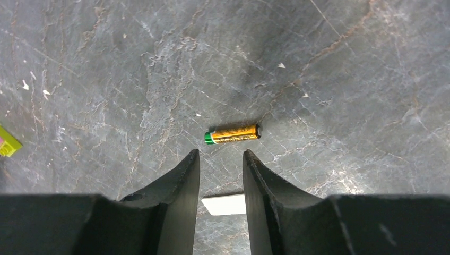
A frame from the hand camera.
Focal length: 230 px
Query: How far off are the gripper fingertips from the yellow-green block at x=11, y=148?
(A) 55.9 cm
(B) 15.8 cm
(C) 29.7 cm
Result: C
Query: From the jaws, how far left or right is the battery at x=245, y=133?
Result: 1.7 cm to the right.
Query: how far ahead of the gripper tips is the battery at x=245, y=133 along its axis
Result: 1.9 cm.
